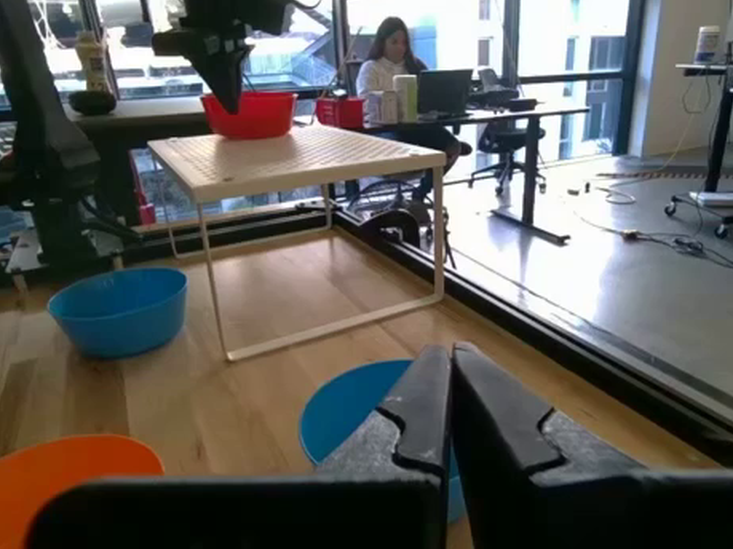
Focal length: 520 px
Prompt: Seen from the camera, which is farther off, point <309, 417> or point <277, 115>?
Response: point <277, 115>

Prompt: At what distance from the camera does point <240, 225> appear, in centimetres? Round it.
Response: 78 cm

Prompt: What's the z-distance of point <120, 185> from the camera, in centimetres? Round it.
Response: 116 cm

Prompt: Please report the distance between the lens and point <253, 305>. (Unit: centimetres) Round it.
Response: 56 cm

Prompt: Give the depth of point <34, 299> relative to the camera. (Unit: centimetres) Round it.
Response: 62 cm

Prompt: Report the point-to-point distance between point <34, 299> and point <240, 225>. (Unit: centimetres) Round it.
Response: 27 cm

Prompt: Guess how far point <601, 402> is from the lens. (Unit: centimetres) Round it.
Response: 37 cm

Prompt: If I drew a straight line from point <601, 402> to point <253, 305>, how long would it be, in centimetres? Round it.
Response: 35 cm

